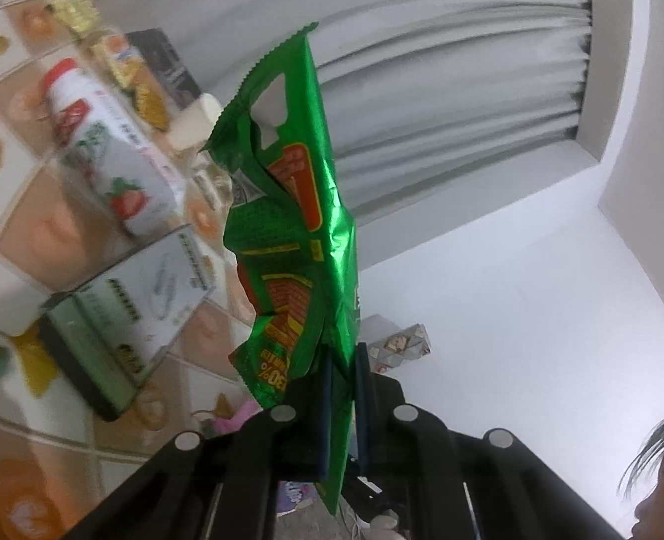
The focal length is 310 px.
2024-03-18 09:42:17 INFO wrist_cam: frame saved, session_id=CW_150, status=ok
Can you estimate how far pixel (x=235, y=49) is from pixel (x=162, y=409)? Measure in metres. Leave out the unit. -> 1.147
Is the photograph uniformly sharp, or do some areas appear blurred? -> Some areas appear blurred, including the items lying on the patterned surface.
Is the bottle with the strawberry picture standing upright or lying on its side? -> The bottle appears to be lying on its side.
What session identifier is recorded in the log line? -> The recorded session identifier is CW_150.
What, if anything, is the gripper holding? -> The gripper is holding a shiny green packet with red and yellow printing.
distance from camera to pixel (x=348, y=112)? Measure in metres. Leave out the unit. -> 1.230
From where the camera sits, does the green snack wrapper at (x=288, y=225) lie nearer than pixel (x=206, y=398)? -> yes
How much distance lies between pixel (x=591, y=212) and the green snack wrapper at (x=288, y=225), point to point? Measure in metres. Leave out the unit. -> 2.730
